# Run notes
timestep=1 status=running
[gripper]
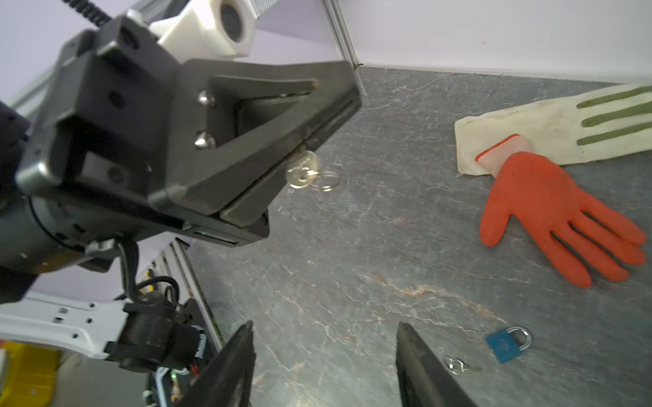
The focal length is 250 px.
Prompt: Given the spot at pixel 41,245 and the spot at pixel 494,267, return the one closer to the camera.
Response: spot at pixel 41,245

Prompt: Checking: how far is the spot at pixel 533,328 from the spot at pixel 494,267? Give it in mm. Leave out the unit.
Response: 70

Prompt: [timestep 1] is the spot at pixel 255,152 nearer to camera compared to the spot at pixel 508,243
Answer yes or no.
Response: Yes.

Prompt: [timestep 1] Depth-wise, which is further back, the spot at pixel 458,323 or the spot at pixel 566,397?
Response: spot at pixel 458,323

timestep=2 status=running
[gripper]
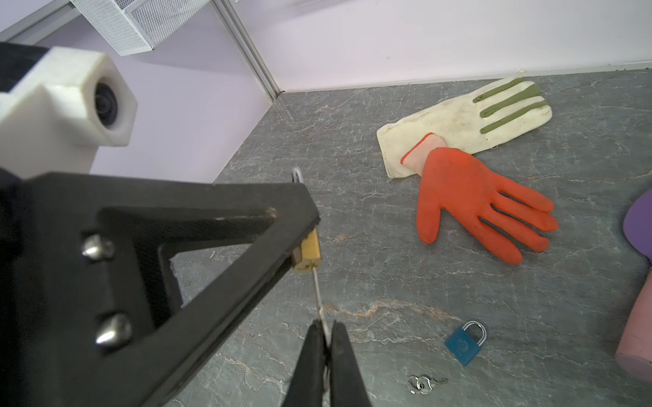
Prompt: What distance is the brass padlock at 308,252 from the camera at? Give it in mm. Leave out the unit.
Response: 92

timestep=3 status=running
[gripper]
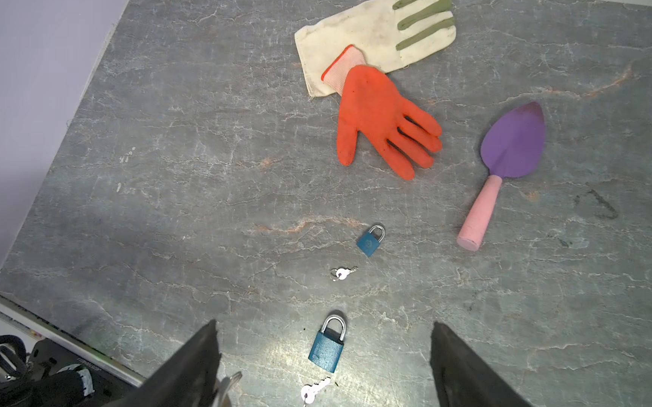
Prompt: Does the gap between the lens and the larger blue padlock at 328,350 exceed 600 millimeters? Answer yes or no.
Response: No.

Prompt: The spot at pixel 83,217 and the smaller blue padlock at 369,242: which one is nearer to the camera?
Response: smaller blue padlock at 369,242

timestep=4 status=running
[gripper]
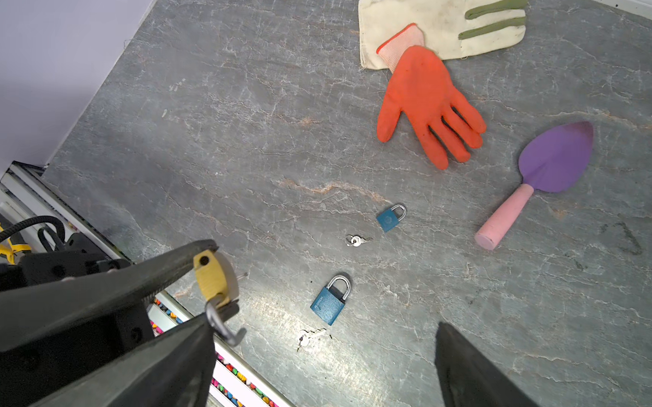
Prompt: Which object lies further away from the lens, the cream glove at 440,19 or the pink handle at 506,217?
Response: cream glove

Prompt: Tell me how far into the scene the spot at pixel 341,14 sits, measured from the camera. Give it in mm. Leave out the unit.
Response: 436

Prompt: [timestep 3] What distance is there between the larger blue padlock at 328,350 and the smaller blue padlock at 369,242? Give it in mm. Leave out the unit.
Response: 142

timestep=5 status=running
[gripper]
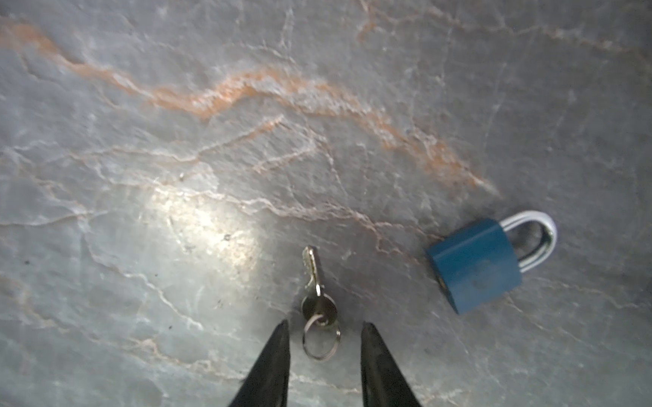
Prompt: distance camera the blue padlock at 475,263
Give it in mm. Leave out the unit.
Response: 86

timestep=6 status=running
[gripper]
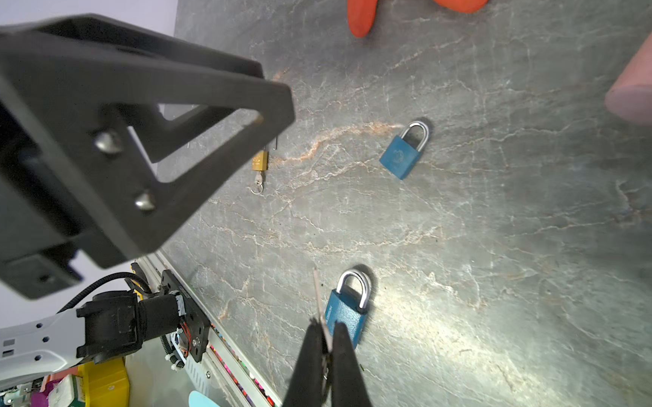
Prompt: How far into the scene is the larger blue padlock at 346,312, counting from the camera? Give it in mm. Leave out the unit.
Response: 225

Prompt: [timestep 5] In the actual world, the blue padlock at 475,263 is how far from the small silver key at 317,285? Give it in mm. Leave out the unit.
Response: 55

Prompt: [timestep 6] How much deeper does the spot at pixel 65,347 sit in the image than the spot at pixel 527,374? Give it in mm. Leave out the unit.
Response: 162

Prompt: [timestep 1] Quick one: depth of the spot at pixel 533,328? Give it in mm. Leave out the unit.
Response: 288

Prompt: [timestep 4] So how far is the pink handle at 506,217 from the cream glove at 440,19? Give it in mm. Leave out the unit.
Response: 301

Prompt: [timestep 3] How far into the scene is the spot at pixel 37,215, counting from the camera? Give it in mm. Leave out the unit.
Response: 461

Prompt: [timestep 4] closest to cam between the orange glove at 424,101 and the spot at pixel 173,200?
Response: orange glove at 424,101

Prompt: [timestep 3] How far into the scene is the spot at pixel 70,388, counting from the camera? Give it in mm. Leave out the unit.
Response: 352

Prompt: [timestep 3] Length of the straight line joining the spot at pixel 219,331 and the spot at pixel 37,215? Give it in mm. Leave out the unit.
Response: 411

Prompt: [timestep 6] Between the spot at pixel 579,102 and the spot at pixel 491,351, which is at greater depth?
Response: spot at pixel 491,351

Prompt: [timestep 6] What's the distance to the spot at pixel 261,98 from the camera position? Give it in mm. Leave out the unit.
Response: 97

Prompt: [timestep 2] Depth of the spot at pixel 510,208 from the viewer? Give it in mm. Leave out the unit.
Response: 307

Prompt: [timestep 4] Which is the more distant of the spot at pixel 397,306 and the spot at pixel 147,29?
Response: spot at pixel 147,29

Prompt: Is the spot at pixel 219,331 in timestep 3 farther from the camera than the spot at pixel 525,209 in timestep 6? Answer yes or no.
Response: Yes.

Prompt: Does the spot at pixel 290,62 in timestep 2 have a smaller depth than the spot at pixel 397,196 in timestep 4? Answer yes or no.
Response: No.

